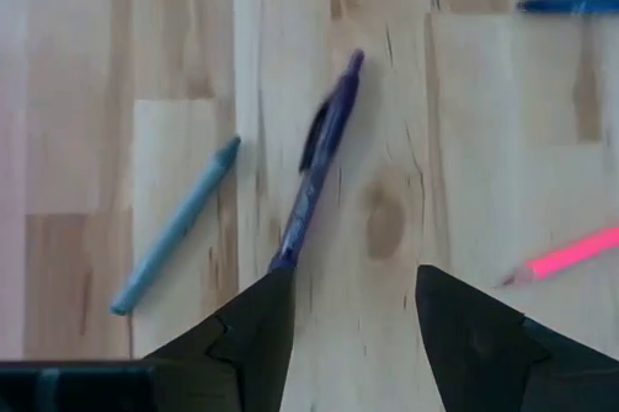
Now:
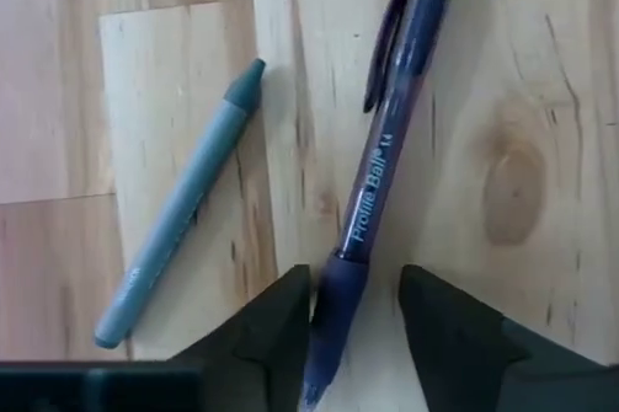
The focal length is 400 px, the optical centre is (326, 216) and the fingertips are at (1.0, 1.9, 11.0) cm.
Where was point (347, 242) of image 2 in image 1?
[284, 250]
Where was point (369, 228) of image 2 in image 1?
[297, 242]
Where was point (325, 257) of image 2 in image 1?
[270, 259]
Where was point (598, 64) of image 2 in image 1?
[432, 154]
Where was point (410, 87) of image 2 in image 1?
[326, 161]
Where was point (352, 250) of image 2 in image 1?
[287, 254]
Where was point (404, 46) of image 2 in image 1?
[323, 136]
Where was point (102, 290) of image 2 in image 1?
[118, 276]
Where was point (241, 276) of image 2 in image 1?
[214, 268]
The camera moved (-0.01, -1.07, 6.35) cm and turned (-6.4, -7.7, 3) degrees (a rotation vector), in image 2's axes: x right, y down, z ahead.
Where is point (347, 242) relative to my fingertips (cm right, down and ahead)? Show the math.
Same point in image 1: (284, 250)
Lens distortion: small
With the camera's turn undone = (284, 250) rotated by (6.4, 7.7, -3) degrees = (339, 206)
Shift in y = 206 - 242 = -36 px
Pixels from centre = 206 - 216 = -10 px
Depth = (focal length * move down - pixels from centre * move ahead) / shift = (400 * (-1.07) - (-10) * 6.35) / (-36) = (-428 - (-63.5)) / (-36) = -364.5 / (-36) = 10.1 cm
Right of the camera = (x - centre x) * depth / focal length = (347 - 326) * 10.1 / 400 = 0.5 cm
Down from the camera = (y - centre y) * depth / focal length = (242 - 216) * 10.1 / 400 = 0.7 cm
From the fingertips = (right, down, depth) - fingertips = (0.5, 0.7, 10.1) - (1.0, 1.9, 11.0) = (-0.5, -1.2, -0.9) cm
Would closing now pinch that exact spot? maybe
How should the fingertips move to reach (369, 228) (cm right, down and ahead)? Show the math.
Same point in image 1: (297, 242)
Lens distortion: small
With the camera's turn undone = (297, 242) rotated by (6.4, 7.7, -3) degrees = (351, 197)
Shift in y = 197 - 228 = -31 px
Pixels from centre = 197 - 216 = -19 px
Depth = (focal length * move down - pixels from centre * move ahead) / shift = (400 * (-1.07) - (-19) * 6.35) / (-31) = (-428 - (-120.65)) / (-31) = -307.35 / (-31) = 9.9 cm
Right of the camera = (x - centre x) * depth / focal length = (369 - 326) * 9.9 / 400 = 1.1 cm
Down from the camera = (y - centre y) * depth / focal length = (228 - 216) * 9.9 / 400 = 0.3 cm
From the fingertips = (right, down, depth) - fingertips = (1.1, 0.3, 9.9) - (1.0, 1.9, 11.0) = (0.1, -1.6, -1.1) cm
Would closing now pinch that exact spot? no
